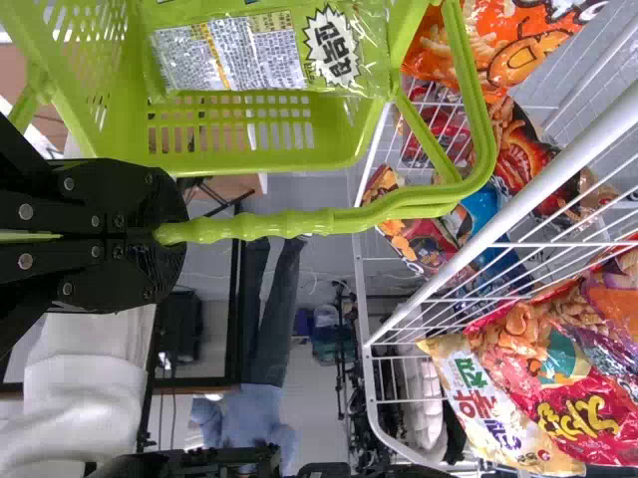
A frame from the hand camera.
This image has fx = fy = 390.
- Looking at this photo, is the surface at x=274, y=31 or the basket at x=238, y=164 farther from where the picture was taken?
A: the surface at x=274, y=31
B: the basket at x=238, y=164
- B
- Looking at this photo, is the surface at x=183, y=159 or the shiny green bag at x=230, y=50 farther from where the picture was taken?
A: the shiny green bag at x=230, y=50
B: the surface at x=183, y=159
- B
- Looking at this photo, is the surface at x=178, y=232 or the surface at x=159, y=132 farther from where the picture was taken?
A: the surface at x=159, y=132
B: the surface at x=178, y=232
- A
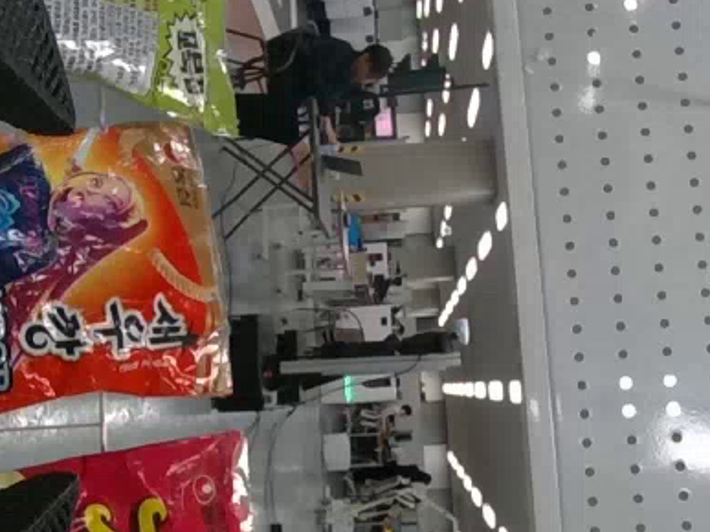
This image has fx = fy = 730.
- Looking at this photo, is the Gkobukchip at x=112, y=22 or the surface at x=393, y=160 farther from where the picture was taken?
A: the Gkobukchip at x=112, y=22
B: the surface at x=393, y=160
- B
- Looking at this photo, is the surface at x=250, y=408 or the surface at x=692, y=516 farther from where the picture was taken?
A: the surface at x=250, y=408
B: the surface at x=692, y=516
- A
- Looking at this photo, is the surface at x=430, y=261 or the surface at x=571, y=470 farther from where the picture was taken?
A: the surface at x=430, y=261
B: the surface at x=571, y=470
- A
